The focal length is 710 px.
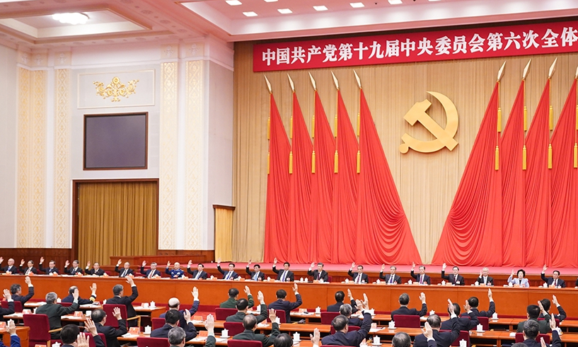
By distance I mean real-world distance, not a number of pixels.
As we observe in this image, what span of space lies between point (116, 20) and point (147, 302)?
815 cm

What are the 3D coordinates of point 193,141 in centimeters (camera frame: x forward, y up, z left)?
(1771, 79, 235)

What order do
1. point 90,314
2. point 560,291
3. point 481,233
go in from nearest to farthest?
point 90,314, point 560,291, point 481,233

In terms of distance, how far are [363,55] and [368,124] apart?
68.7 inches

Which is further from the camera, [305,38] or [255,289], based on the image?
[305,38]

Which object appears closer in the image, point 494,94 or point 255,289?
point 255,289

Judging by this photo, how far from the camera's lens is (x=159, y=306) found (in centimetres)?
1112

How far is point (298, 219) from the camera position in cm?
1822

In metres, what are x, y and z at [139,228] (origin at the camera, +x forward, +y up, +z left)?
(18.51, -1.43, 3.87)

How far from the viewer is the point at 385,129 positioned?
58.5 feet

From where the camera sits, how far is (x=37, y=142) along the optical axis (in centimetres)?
1913

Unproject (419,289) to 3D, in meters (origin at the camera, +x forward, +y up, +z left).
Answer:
(11.58, -1.93, -2.16)

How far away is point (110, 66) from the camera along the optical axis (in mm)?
18751

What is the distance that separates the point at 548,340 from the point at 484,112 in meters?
10.8

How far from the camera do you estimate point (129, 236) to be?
18.6 meters

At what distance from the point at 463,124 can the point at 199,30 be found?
682cm

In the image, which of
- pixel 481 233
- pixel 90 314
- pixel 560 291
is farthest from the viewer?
pixel 481 233

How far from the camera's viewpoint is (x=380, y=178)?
1773 cm

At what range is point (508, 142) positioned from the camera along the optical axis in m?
16.7

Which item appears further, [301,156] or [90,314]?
[301,156]

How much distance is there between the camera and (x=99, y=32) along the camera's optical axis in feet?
60.0

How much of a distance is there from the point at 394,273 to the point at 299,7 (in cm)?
738

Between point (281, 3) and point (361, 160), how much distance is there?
4298mm
